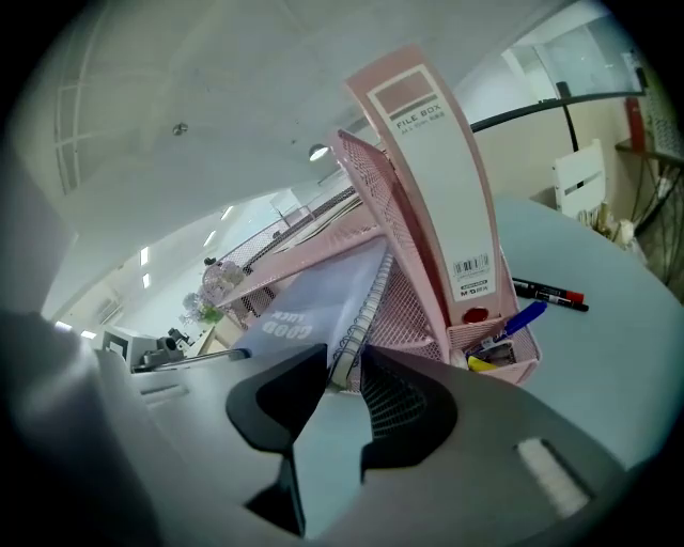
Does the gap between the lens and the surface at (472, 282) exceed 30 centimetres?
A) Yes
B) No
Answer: B
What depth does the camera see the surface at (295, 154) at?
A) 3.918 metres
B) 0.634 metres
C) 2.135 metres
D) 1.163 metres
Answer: A
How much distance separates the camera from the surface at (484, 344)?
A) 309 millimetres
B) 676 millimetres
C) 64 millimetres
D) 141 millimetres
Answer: D
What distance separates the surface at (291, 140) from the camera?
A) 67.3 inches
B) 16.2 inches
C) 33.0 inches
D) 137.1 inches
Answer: D
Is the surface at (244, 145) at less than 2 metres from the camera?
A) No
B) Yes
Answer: A
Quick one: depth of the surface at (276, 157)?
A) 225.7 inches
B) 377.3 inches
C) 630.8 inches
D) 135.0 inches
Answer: D
